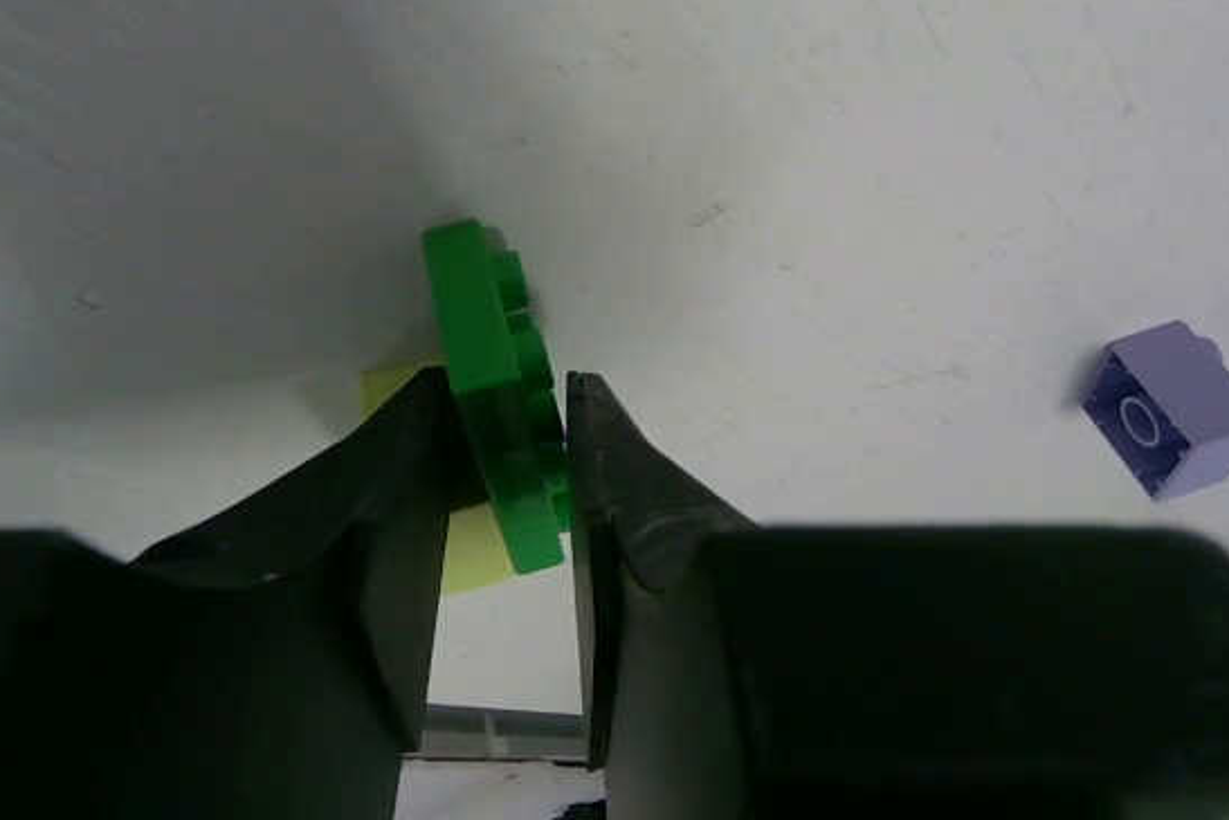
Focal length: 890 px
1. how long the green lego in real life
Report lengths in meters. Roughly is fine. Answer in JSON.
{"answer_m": 0.06}
